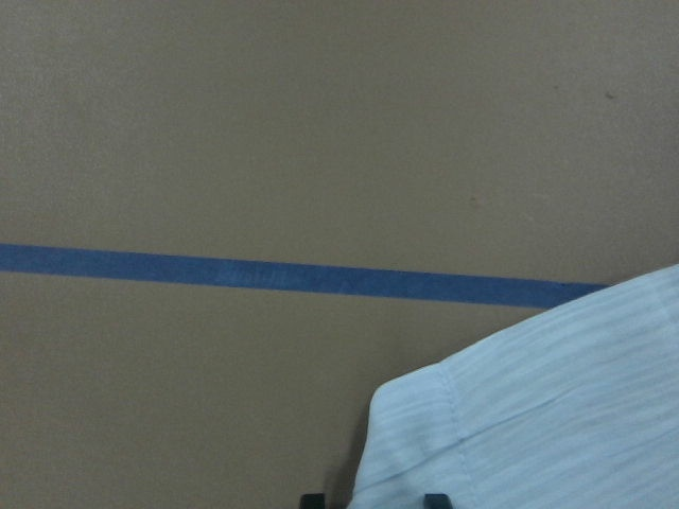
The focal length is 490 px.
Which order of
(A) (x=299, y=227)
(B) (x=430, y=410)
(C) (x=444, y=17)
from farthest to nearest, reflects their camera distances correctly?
(C) (x=444, y=17) > (A) (x=299, y=227) > (B) (x=430, y=410)

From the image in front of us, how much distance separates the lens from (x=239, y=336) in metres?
0.169

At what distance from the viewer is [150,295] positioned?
0.566 feet

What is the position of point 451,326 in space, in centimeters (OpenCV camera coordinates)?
(3.8, 2.4, 17.0)

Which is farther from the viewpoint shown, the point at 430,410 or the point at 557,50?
the point at 557,50

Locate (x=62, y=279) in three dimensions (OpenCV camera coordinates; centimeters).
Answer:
(-9.8, 0.8, 17.4)

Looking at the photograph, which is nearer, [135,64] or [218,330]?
[218,330]

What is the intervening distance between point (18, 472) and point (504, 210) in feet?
0.613

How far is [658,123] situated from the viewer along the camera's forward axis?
188 millimetres

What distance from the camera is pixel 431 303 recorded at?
0.171 meters

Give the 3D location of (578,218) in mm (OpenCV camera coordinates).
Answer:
(86, -14, 179)

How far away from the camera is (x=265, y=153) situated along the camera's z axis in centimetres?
18.5

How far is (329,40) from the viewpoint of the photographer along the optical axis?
0.647 feet

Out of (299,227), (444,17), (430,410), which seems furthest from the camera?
(444,17)

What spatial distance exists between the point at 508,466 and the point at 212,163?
0.145 meters

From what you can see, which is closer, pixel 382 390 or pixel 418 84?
pixel 382 390

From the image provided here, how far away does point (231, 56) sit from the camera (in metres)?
0.196

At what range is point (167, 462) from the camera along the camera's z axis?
159mm

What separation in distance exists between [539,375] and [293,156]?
0.115 meters

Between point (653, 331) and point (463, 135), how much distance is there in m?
0.094

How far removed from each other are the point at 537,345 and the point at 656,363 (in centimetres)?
3.8

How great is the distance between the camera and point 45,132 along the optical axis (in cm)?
18.8
